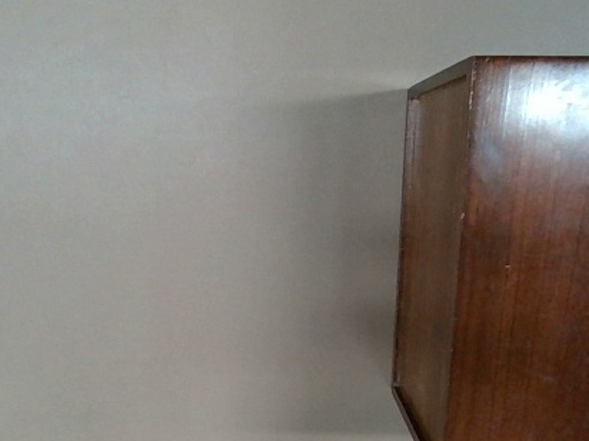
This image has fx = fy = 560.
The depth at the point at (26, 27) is 599 millimeters.
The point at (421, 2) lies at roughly 605 millimeters from the camera.
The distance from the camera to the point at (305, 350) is 646 millimeters.
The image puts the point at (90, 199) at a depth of 621 millimeters.
